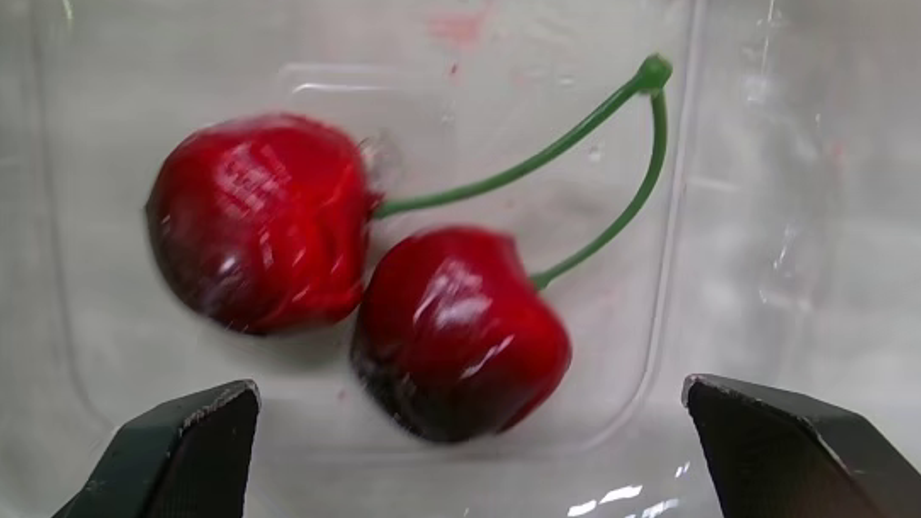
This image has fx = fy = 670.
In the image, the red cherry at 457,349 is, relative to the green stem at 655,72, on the left.
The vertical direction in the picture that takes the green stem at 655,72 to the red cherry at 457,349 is down.
